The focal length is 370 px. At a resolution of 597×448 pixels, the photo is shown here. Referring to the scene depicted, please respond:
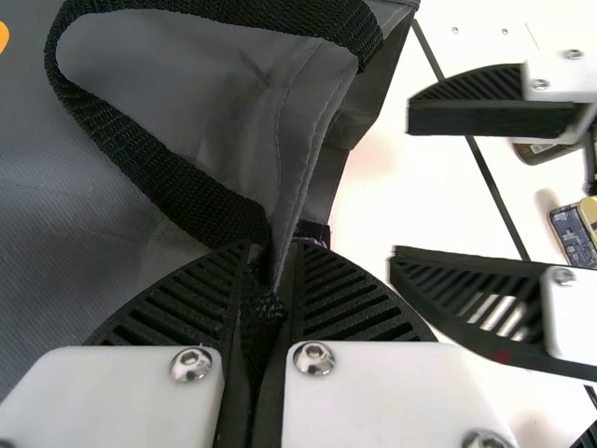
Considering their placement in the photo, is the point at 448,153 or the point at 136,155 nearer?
the point at 136,155

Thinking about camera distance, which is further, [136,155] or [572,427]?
[572,427]

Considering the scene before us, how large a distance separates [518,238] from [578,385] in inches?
7.63

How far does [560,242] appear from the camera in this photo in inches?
20.56

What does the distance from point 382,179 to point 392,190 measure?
0.017 m

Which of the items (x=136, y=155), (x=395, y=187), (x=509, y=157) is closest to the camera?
(x=136, y=155)

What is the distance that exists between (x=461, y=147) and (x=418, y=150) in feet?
0.261

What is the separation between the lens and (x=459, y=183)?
467 millimetres

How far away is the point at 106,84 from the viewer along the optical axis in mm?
190

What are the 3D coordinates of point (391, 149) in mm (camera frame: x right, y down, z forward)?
(111, -82, 434)

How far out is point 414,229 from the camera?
0.414 m

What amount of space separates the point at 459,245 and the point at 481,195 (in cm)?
9.1

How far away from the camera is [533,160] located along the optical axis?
0.542 meters

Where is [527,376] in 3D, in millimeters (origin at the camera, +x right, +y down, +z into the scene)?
(268, 186, 422)

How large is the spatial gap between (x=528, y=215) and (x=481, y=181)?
92 millimetres

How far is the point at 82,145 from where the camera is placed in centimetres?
17.9

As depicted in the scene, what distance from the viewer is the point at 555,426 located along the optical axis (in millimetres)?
419

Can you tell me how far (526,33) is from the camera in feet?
2.162

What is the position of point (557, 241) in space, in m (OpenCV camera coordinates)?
(0.374, 0.033, 0.520)

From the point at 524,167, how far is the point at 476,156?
10.1cm

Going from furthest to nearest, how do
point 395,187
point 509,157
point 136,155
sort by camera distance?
point 509,157 → point 395,187 → point 136,155

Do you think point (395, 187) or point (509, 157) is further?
point (509, 157)

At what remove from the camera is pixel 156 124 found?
19.2 centimetres
